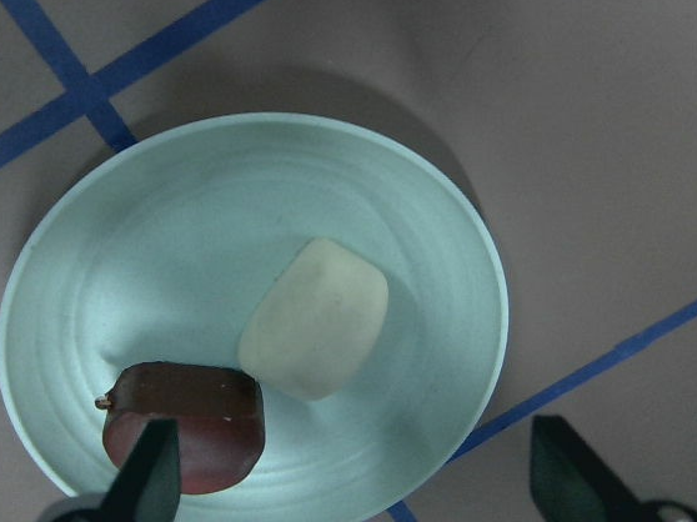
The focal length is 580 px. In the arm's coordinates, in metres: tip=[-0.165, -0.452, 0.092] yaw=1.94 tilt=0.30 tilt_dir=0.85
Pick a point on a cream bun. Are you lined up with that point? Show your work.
Cream bun: pixel (315, 320)
Spot straight below the gripper: (308, 297)
Error right in the image ≈ 0.002 m
Error up in the image ≈ -0.008 m
Image right, in the arm's axes = (cos(yaw), sin(yaw)) = (cos(1.94), sin(1.94)) = (-0.361, 0.933)
Image up, in the arm's axes = (-sin(yaw), cos(yaw)) = (-0.933, -0.361)
Move = error right × image right + error up × image up = 0.002 × (-0.361, 0.933) + (-0.008) × (-0.933, -0.361) = (0.007, 0.005) m
Target = tip + move = (-0.165, -0.452) + (0.007, 0.005) = (-0.158, -0.447) m
Length of the move = √(0.007² + 0.005²) = 0.009 m
Lined up (within 0.02 m)? 0.009 < 0.02, so yes
